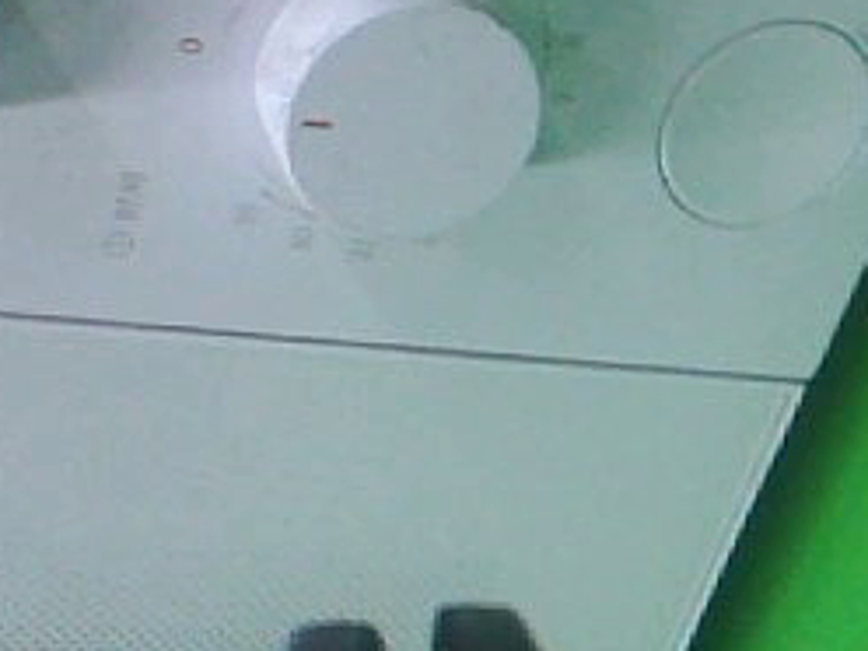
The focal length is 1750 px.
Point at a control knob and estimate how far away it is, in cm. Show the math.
Pixel: (400, 92)
Edge pixels: (285, 181), (495, 18)
Size in the image = sqrt((495 - 285)^2 + (181 - 18)^2) = 266 px
True size ≈ 3.5 cm
Distance from the camera = focal length * true size / size in the image = 1750 * 3.5 / 266 = 23.0 cm
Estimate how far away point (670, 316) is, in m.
0.279
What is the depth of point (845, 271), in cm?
28.3
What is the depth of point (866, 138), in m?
0.269
